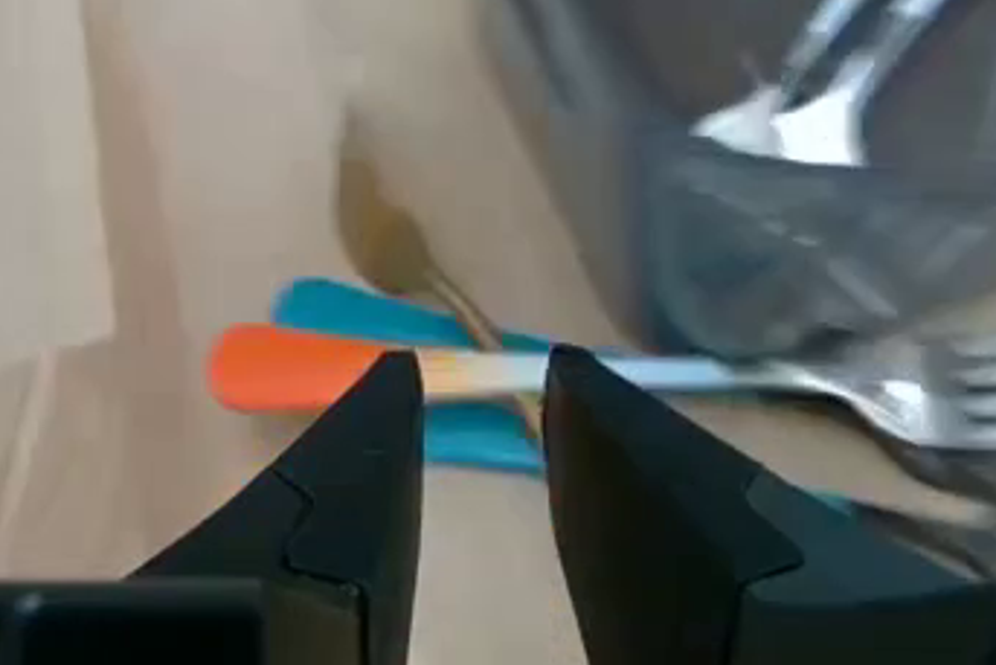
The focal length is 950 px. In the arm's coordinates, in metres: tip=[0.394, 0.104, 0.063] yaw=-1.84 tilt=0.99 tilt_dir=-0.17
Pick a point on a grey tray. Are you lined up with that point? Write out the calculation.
Grey tray: at (875, 76)
Where the gripper would land if it went straight down: (524, 567)
Gap right in the image ≈ 0.087 m
Gap up in the image ≈ 0.103 m
Image right, in the arm's axes = (cos(yaw), sin(yaw)) = (cos(-1.84), sin(-1.84)) = (-0.266, -0.964)
Image up, in the arm's axes = (-sin(yaw), cos(yaw)) = (0.964, -0.266)
Move = gap right * image right + gap up * image up = 0.087 * (-0.266, -0.964) + 0.103 * (0.964, -0.266) = (0.076, -0.111) m
Target = tip + move = (0.394, 0.104) + (0.076, -0.111) = (0.470, -0.007) m
Length of the move = sqrt(0.076^2 + (-0.111)^2) = 0.135 m
Lined up (within 0.02 m)? 0.135 >= 0.02, so no
